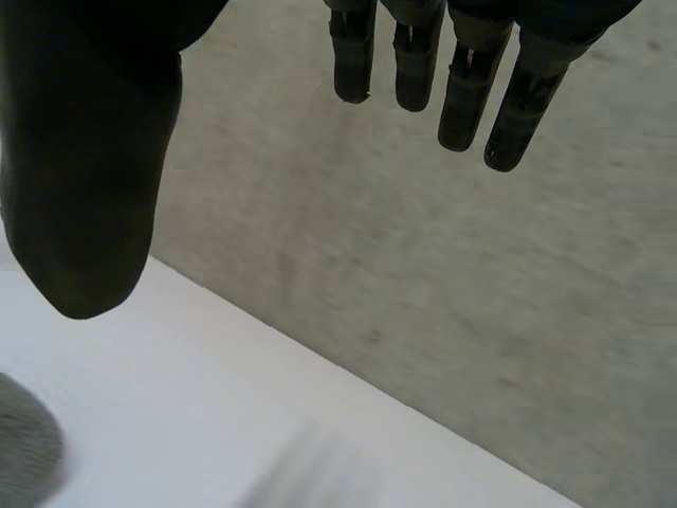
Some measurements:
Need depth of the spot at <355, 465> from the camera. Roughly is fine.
50 centimeters.
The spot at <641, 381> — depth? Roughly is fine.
56 centimeters.
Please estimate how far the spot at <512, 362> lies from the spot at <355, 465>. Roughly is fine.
27 centimeters.
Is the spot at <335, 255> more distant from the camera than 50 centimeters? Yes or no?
Yes.
